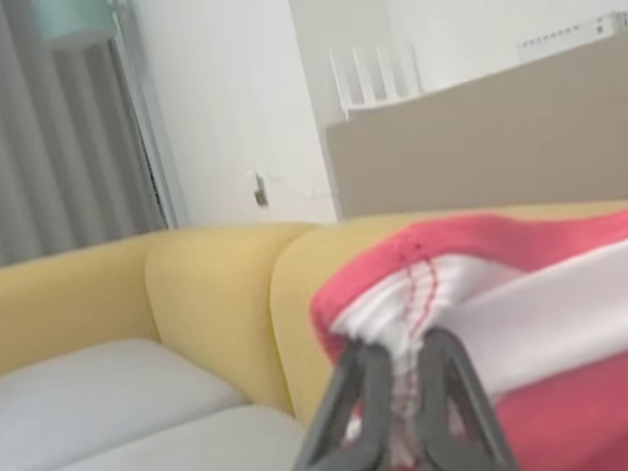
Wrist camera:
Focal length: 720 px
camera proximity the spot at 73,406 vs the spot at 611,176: The spot at 611,176.
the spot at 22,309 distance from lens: 2.5 m.
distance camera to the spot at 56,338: 2.6 m.
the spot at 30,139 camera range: 3.4 m.
